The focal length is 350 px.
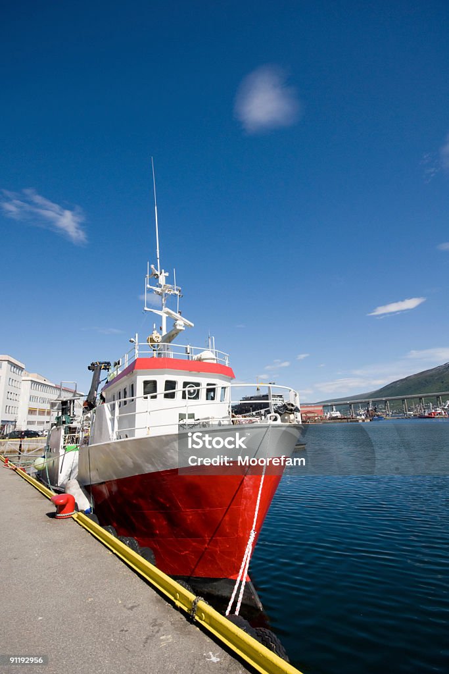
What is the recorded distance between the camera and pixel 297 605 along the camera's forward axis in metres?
7.39

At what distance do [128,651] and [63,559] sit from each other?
140 inches

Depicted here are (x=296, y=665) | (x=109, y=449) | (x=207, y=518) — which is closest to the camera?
(x=296, y=665)

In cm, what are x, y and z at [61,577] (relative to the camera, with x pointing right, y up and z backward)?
(-275, -405, -588)

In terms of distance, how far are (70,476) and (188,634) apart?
13086mm

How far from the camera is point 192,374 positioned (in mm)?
11289

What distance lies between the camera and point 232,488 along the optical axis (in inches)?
282

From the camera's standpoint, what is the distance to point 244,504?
7.32 m

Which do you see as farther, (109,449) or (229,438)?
(109,449)

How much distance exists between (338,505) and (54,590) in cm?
1350

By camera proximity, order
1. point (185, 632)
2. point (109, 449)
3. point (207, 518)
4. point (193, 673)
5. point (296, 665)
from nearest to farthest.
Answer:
point (193, 673), point (185, 632), point (296, 665), point (207, 518), point (109, 449)

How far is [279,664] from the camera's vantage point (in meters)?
3.31

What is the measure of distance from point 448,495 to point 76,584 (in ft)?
58.7

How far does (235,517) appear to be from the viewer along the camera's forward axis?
729cm

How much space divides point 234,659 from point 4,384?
73.3 m

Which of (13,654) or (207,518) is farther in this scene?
(207,518)

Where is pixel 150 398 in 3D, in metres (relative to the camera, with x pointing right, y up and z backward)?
(-2.23, -1.85, -10.48)

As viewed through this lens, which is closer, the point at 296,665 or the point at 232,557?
the point at 296,665

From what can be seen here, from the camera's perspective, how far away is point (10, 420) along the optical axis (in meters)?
66.6

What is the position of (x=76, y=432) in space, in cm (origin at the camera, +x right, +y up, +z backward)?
(-741, -476, -1745)

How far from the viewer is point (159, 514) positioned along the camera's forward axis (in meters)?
7.92

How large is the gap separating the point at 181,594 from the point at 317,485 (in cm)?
1800

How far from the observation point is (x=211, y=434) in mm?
7188
